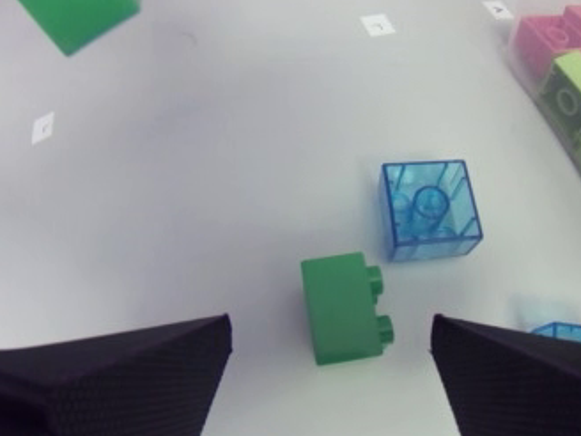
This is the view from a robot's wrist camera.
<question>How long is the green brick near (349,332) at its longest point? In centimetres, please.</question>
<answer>about 3.1 centimetres</answer>
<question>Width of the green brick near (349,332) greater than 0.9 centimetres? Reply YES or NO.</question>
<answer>YES</answer>
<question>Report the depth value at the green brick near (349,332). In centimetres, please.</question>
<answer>about 11.1 centimetres</answer>
